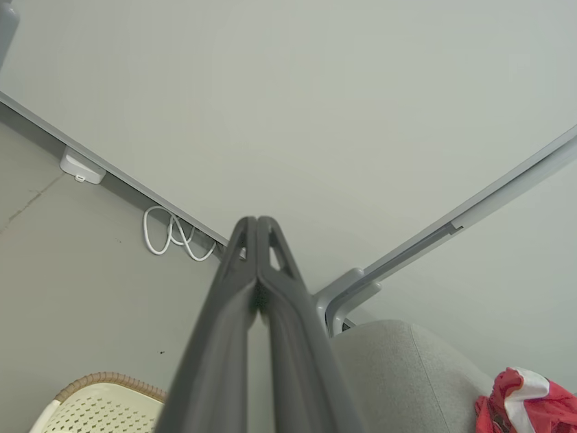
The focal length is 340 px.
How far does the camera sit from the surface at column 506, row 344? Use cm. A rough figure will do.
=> 114 cm
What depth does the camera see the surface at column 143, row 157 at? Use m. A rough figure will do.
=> 0.72 m
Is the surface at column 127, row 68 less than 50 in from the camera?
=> Yes
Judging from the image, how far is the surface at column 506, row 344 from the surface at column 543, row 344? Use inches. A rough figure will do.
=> 5 in
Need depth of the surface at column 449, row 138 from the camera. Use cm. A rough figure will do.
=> 72 cm
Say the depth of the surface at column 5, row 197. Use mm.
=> 579 mm
